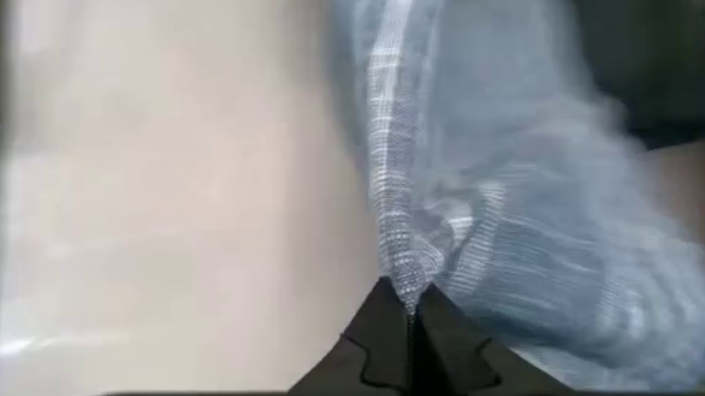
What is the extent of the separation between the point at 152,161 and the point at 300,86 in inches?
6.52

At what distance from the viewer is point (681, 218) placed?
1.371ft

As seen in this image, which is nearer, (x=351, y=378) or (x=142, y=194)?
(x=351, y=378)

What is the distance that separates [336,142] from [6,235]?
33.2 centimetres

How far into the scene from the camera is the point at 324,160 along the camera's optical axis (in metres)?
0.448

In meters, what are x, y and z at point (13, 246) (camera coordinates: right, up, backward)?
(-0.326, -0.047, -0.435)

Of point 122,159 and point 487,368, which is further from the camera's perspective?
point 122,159

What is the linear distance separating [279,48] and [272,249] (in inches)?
8.29

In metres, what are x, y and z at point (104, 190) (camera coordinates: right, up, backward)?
(-0.243, 0.007, -0.447)

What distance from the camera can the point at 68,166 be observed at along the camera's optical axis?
45.5cm

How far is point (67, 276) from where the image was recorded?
16.78 inches

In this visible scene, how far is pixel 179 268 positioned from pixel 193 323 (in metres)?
0.053

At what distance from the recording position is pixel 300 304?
1.356 ft

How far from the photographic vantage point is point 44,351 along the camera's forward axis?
0.409 m

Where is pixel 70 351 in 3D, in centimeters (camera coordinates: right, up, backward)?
(-25.8, -14.0, -40.8)

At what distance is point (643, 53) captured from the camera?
0.389 meters

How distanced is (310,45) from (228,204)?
18.5 cm

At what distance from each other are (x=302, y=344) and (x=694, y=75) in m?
0.410

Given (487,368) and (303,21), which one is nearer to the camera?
(487,368)

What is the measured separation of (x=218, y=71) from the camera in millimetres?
477

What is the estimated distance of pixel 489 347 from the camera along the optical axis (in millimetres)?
70
